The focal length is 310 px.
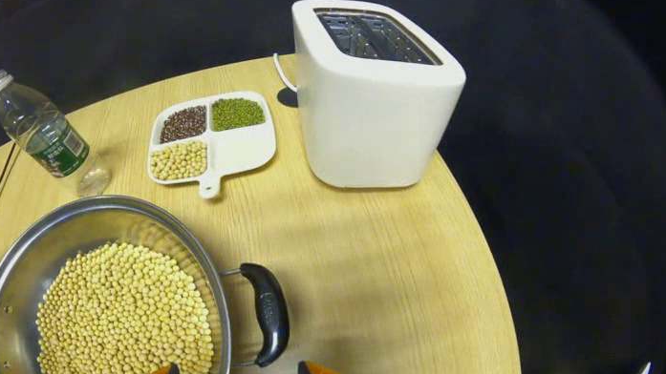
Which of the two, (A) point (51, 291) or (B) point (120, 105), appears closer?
(A) point (51, 291)

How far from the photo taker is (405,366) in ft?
0.687

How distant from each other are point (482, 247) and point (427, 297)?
0.089m

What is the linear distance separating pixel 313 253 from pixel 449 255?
0.439 ft

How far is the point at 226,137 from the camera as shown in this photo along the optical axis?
0.336 meters

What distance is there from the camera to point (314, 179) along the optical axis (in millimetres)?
320

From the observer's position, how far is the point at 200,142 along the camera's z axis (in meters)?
0.328

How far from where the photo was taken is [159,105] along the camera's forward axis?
15.88 inches

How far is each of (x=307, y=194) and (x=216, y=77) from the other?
0.301 meters

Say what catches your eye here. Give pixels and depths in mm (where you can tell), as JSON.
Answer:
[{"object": "white divided dish", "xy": [209, 141], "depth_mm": 330}, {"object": "smooth white toaster", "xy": [373, 100], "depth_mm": 206}, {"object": "clear plastic bottle", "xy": [43, 135]}]

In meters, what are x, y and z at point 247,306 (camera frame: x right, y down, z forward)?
(-0.068, 0.115, 0.232)

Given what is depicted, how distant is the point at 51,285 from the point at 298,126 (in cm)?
36.0

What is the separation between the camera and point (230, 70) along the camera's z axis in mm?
466

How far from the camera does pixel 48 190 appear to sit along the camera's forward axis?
29.3 cm

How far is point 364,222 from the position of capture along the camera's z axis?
0.292 metres

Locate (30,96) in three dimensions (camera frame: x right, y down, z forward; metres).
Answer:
(-0.268, -0.122, 0.172)

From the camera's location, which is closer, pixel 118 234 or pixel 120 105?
pixel 118 234

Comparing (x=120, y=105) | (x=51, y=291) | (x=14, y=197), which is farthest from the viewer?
(x=120, y=105)
